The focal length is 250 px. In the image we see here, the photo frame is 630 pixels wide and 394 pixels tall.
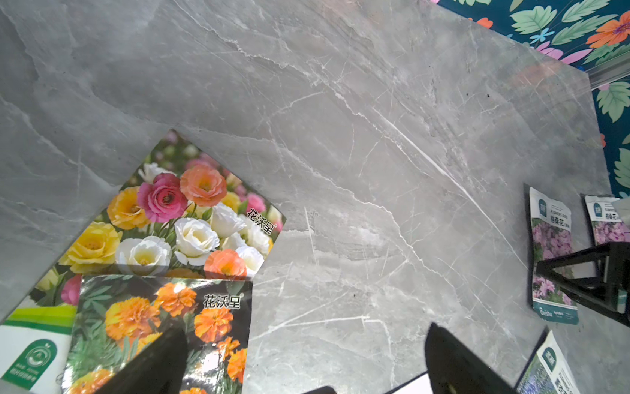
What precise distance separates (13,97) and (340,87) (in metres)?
0.26

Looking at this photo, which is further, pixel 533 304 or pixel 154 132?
pixel 533 304

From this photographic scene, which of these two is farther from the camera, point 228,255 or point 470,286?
point 470,286

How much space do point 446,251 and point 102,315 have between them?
0.33 meters

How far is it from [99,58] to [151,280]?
0.17 meters

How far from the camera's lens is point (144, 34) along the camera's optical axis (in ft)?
0.68

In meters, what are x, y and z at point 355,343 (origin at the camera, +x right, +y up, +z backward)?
(0.038, -0.130, -0.237)

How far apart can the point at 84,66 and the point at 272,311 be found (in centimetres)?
23.1

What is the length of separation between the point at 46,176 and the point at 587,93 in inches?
33.22

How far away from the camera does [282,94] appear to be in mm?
248

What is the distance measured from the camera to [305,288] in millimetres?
227

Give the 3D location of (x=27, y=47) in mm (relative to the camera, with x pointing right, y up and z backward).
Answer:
(-204, 100, -175)

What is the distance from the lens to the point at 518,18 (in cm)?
42.3

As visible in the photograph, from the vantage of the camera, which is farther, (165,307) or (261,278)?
(261,278)

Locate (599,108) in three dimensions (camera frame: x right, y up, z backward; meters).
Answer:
(0.612, 0.179, -0.550)

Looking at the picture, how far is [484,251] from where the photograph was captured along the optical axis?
1.075 ft

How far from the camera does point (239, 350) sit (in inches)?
7.49

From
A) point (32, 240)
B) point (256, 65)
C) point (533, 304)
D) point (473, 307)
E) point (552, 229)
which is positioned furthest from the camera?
point (552, 229)

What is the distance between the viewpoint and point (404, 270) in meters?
0.27

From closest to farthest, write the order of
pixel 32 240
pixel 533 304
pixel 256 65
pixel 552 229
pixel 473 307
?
pixel 32 240 < pixel 256 65 < pixel 473 307 < pixel 533 304 < pixel 552 229

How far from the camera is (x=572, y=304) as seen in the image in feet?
1.25

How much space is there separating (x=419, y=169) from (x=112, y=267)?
30.9 centimetres

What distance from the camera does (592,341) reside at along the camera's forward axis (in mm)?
393
